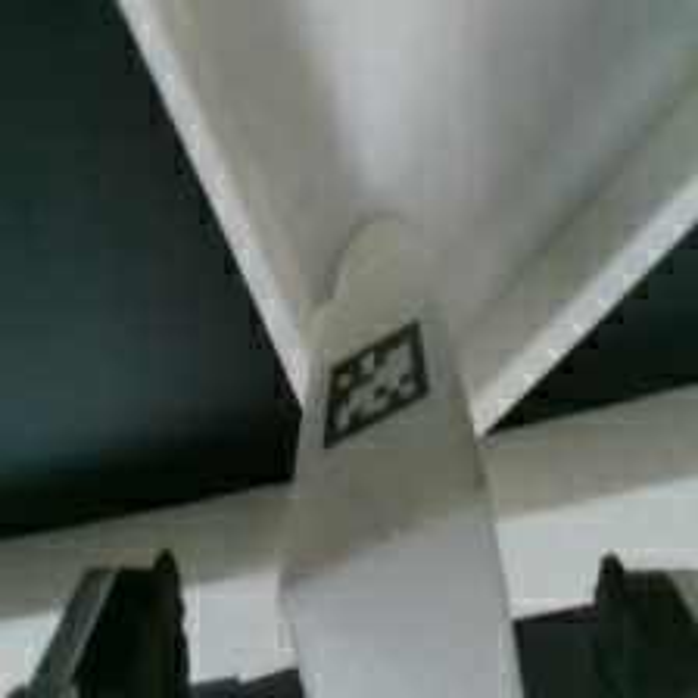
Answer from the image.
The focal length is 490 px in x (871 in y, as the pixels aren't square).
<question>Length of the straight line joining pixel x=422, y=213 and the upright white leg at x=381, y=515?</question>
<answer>Around 91 millimetres</answer>
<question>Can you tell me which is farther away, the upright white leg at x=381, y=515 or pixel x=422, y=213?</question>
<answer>Pixel x=422, y=213</answer>
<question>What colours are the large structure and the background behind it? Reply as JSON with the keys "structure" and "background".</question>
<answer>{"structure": "white", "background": "dark"}</answer>
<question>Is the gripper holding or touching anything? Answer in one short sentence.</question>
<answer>No, its fingers are wide apart and don't appear to be gripping anything.</answer>
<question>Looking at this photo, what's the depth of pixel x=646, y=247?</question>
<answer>Around 134 millimetres</answer>
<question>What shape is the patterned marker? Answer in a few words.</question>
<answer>Square, seen at an angle</answer>
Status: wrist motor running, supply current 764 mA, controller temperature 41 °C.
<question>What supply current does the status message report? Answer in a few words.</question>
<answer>764 mA</answer>
